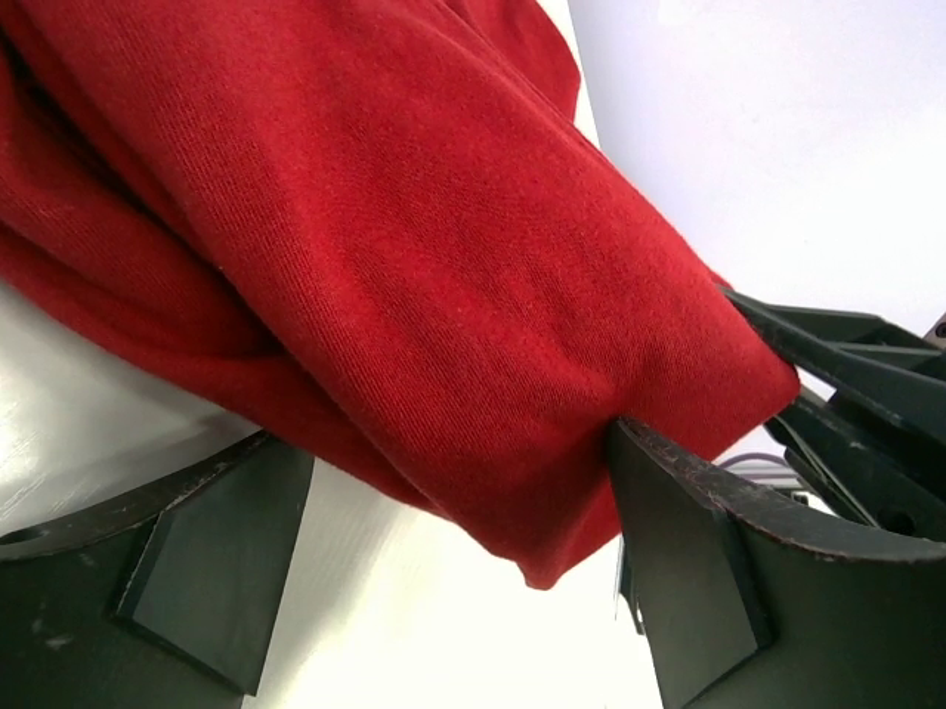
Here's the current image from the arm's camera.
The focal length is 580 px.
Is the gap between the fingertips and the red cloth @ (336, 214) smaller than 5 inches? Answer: yes
